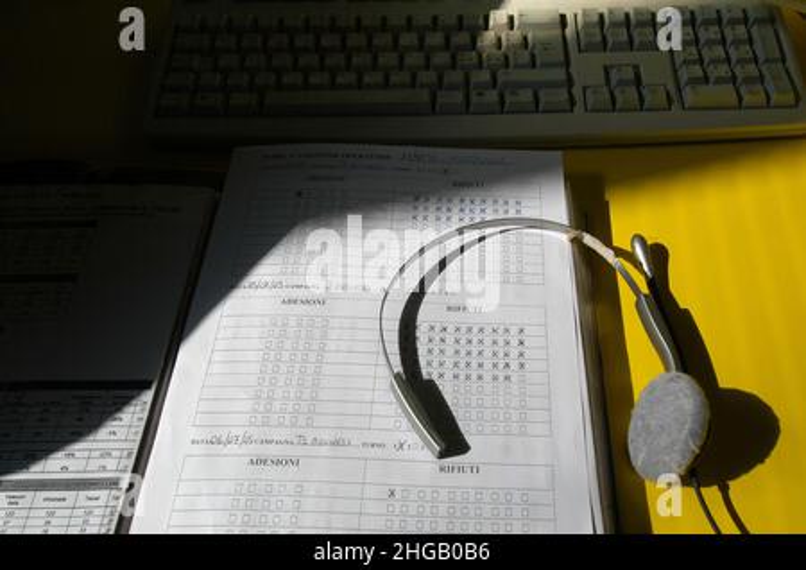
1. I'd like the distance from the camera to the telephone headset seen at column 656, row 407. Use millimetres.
Approximately 552 mm
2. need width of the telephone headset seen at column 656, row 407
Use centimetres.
Approximately 16.7 cm
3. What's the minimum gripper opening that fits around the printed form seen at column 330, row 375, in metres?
Approximately 0.209 m
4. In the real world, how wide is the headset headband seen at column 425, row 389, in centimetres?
Approximately 14.0 cm
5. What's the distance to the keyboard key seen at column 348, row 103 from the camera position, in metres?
Approximately 0.677 m
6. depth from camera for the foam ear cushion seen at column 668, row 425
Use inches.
Approximately 21.4 in
